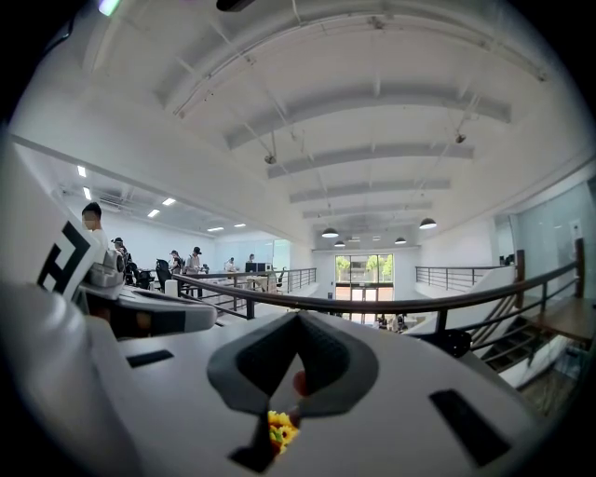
- Is the spot at [347, 146] in excess of 5m from the lens?
- no
- How far into the scene is the spot at [314, 165], counting from the camera?
- 3.16m
- Find the real distance, not the image one, between the spot at [354, 129] and the spot at [347, 146].
- 0.47m
- I want the depth gap: how far behind the spot at [345, 152] is the spot at [269, 176]?
- 0.58m
- what depth is the spot at [354, 129] at
- 2.27m
- Depth of the spot at [385, 145] from the viewer?
- 2.54m
